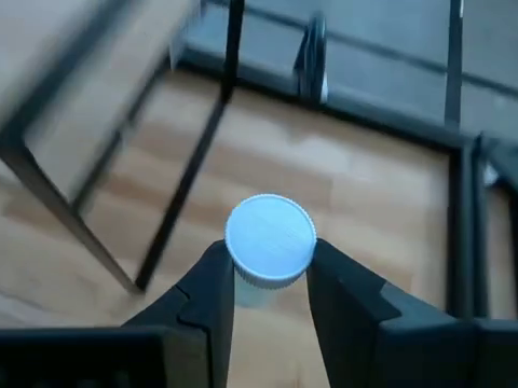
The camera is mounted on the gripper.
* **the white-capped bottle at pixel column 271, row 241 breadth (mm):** 24
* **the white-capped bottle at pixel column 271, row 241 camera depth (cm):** 9.6
